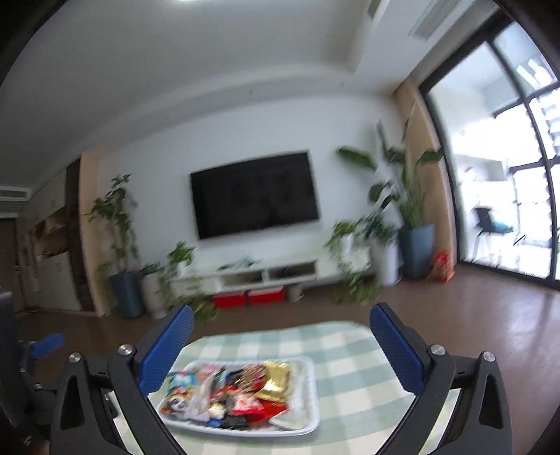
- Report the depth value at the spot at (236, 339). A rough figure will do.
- 52 centimeters
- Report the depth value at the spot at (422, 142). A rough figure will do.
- 179 centimeters
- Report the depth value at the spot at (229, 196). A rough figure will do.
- 203 centimeters
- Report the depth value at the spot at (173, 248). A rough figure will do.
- 207 centimeters
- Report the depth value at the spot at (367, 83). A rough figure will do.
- 180 centimeters
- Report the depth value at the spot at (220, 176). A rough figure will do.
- 201 centimeters
